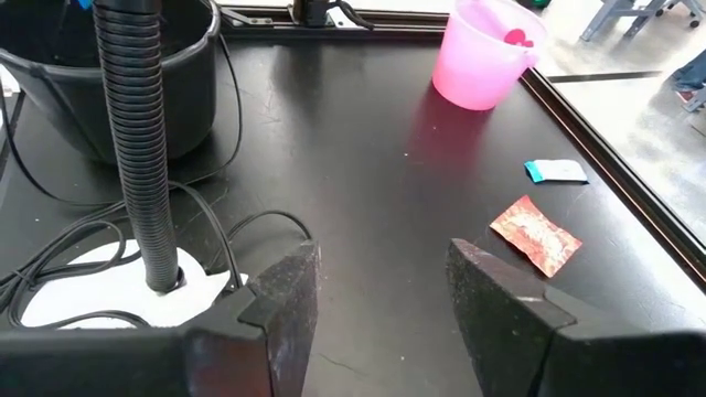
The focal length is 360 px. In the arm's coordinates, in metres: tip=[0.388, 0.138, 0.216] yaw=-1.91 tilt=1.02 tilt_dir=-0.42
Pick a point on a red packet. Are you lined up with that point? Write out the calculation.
Red packet: at (543, 240)
Spot straight below the gripper: (328, 388)
Gap right in the picture ≈ 0.243 m
Gap up in the picture ≈ 0.160 m
Picture right, in the arm's axes = (cos(yaw), sin(yaw)) = (cos(-1.91), sin(-1.91)) = (-0.333, -0.943)
Picture up, in the arm's axes = (-sin(yaw), cos(yaw)) = (0.943, -0.333)
Move = gap right × picture right + gap up × picture up = 0.243 × (-0.333, -0.943) + 0.160 × (0.943, -0.333) = (0.070, -0.282) m
Target = tip + move = (0.388, 0.138) + (0.070, -0.282) = (0.458, -0.144) m
Length of the move = √(0.070² + (-0.282)²) = 0.291 m
Lined up (within 0.02 m)? 0.291 ≥ 0.02, so no
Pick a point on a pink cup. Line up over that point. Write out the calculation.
Pink cup: at (481, 64)
Spot straight below the gripper: (328, 388)
Gap right in the picture ≈ 0.183 m
Gap up in the picture ≈ 0.382 m
Picture right, in the arm's axes = (cos(yaw), sin(yaw)) = (cos(-1.91), sin(-1.91)) = (-0.333, -0.943)
Picture up, in the arm's axes = (-sin(yaw), cos(yaw)) = (0.943, -0.333)
Move = gap right × picture right + gap up × picture up = 0.183 × (-0.333, -0.943) + 0.382 × (0.943, -0.333) = (0.299, -0.300) m
Target = tip + move = (0.388, 0.138) + (0.299, -0.300) = (0.687, -0.162) m
Length of the move = √(0.299² + (-0.300)²) = 0.424 m
Lined up to begin with (within 0.02 m)? 0.424 ≥ 0.02, so no
